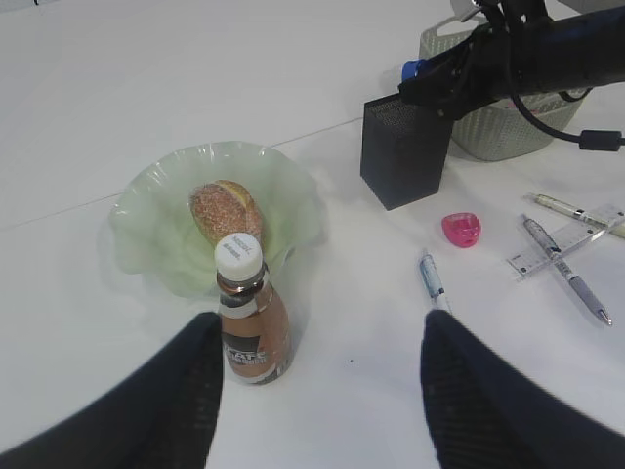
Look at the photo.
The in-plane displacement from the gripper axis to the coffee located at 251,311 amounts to 5cm to the left and 12cm down.
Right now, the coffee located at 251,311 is 24cm from the gripper tips.
